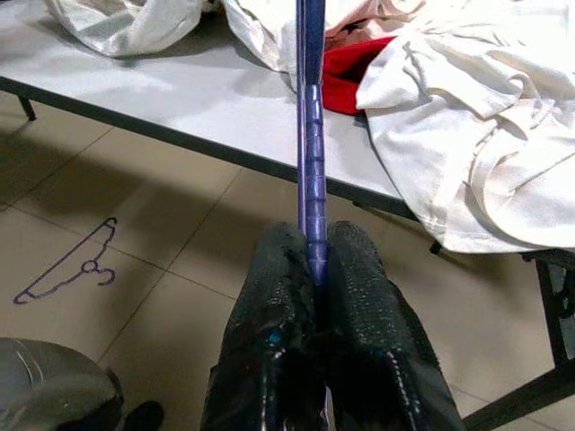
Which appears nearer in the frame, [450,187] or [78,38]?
[450,187]

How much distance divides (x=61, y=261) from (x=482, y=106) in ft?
3.702

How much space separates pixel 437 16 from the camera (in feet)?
1.398

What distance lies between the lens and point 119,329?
0.909 meters

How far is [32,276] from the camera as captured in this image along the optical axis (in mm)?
986

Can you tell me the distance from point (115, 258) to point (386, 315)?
3.698 ft

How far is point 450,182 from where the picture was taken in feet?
0.819

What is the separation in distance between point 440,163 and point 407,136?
3.5cm

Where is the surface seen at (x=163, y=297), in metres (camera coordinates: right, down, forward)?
(-0.340, 0.234, 0.974)

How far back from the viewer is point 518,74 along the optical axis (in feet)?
0.834

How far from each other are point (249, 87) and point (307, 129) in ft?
0.889

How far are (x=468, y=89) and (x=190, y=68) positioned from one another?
265mm

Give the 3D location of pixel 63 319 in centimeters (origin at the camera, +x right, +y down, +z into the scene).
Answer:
(-58.2, 27.7, 91.8)

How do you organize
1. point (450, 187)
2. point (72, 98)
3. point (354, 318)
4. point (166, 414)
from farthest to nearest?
point (166, 414) → point (72, 98) → point (450, 187) → point (354, 318)

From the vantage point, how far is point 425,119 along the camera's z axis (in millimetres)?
271

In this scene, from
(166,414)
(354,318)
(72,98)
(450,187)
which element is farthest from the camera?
(166,414)

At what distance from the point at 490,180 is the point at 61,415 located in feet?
1.621

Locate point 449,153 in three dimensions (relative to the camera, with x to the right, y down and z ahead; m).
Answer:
(0.114, -0.042, 0.255)

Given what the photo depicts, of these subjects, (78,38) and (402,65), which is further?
(78,38)

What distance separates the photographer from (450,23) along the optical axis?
395 millimetres

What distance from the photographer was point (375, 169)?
29.4cm

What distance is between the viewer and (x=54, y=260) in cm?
102.2
